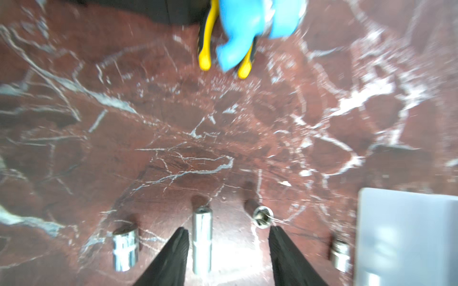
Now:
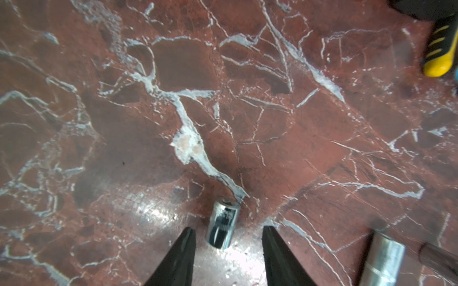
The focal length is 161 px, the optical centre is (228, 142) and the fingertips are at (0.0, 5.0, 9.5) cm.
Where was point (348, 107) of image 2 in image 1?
[142, 116]
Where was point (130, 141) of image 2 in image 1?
out of view
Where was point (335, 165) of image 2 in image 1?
[145, 168]
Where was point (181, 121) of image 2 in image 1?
out of view
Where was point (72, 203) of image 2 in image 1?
out of view
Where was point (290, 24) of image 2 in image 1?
[58, 62]
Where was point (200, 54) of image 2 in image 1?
out of view
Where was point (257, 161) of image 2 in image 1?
[63, 193]
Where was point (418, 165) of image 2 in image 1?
[222, 142]
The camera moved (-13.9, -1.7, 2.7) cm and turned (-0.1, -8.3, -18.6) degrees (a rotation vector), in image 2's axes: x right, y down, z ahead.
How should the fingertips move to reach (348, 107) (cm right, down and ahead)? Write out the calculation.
Same point in image 1: (142, 116)
Lens distortion: small
With the camera's turn undone = (142, 116) rotated by (0.1, 8.3, 18.6) degrees = (181, 96)
Shift in x = 181 − 348 = -167 px
Pixels from centre = 181 − 228 = -47 px
Depth = (focal length × move right − pixels from centre × move ahead) / shift = (161 × (-13.9) − (-47) × 2.7) / (-167) = (-2237.9 − (-126.9)) / (-167) = -2111 / (-167) = 12.6 cm
Right of the camera ≈ 9.5 cm
Down from the camera ≈ -2.6 cm
From the fingertips = (right, down, depth) − fingertips = (9.5, -2.6, 12.6) − (0.0, 5.0, 9.5) = (9.5, -7.6, 3.1) cm
Is that point where the fingertips would close? no
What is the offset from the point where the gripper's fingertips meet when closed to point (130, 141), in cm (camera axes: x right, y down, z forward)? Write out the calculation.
Same point in image 1: out of view, so can't triangulate
Depth ≈ 11.0 cm
Right of the camera = (x − centre x) × depth / focal length = (130 − 228) × 11.0 / 161 = -6.7 cm
Down from the camera = (y − centre y) × depth / focal length = (141 − 142) × 11.0 / 161 = -0.1 cm
From the fingertips = (right, down, depth) − fingertips = (-6.7, -0.1, 11.0) − (0.0, 5.0, 9.5) = (-6.7, -5.1, 1.5) cm
Is that point where the fingertips would close? no
